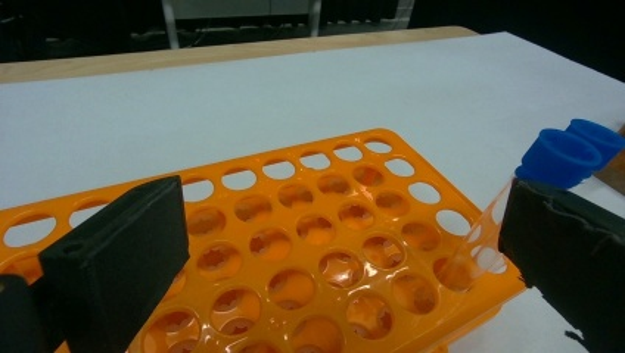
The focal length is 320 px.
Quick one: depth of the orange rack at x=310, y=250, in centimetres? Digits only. 14.1
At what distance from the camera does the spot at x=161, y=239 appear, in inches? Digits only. 2.9
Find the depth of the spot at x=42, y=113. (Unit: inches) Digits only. 10.6
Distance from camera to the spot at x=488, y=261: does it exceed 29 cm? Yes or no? No
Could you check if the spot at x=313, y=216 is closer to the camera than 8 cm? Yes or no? No
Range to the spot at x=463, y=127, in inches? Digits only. 12.7
